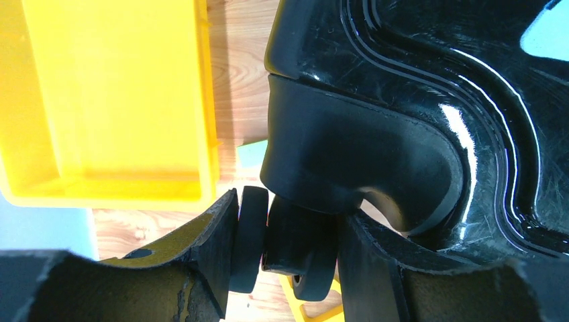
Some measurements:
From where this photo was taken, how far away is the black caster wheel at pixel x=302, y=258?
12.0 cm.

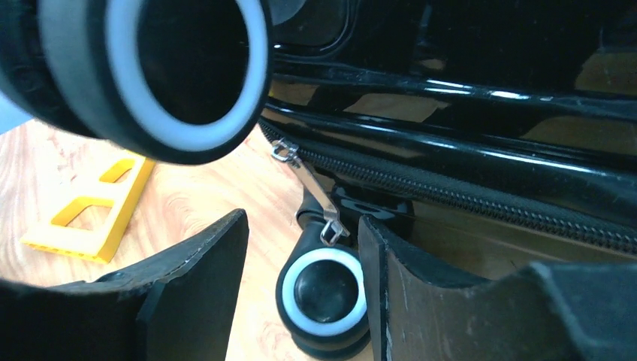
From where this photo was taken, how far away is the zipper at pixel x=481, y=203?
11.9 cm.

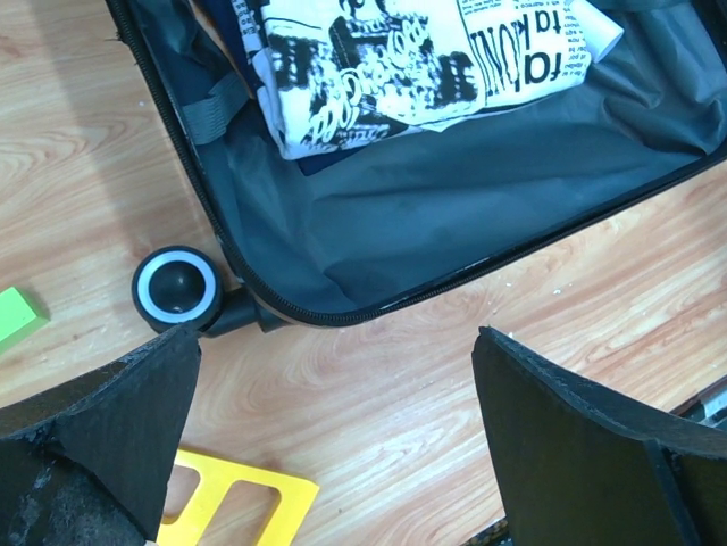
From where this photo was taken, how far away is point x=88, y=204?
33.1 cm.

